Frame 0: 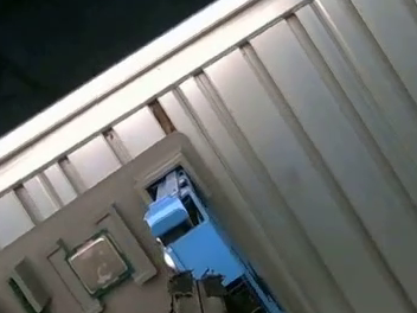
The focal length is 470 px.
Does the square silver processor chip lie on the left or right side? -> left
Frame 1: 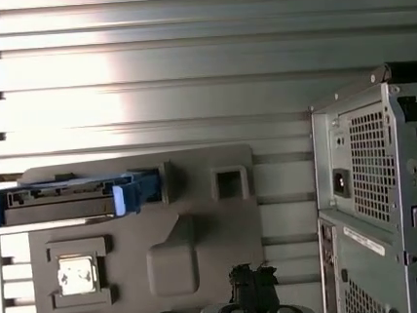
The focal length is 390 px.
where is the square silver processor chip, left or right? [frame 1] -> left
